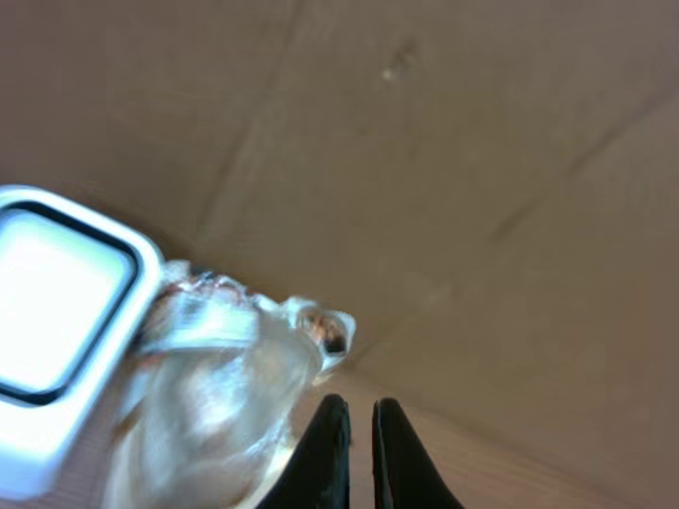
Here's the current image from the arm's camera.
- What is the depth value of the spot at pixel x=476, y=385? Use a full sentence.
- The picture puts the spot at pixel x=476, y=385 at a depth of 34.4 centimetres.
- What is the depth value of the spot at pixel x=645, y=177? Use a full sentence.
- The picture puts the spot at pixel x=645, y=177 at a depth of 19.9 centimetres.
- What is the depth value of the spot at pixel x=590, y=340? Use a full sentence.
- The picture puts the spot at pixel x=590, y=340 at a depth of 28.1 centimetres.
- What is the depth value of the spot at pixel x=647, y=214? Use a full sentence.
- The picture puts the spot at pixel x=647, y=214 at a depth of 21.1 centimetres.
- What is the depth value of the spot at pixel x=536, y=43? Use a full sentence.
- The picture puts the spot at pixel x=536, y=43 at a depth of 17.4 centimetres.
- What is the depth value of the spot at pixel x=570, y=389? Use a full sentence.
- The picture puts the spot at pixel x=570, y=389 at a depth of 32.0 centimetres.
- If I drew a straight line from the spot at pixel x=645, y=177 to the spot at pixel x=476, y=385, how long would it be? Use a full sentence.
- The segment joining the spot at pixel x=645, y=177 and the spot at pixel x=476, y=385 has a length of 20.1 centimetres.
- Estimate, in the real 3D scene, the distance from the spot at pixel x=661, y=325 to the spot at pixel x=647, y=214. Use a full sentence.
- The distance of the spot at pixel x=661, y=325 from the spot at pixel x=647, y=214 is about 8.9 centimetres.
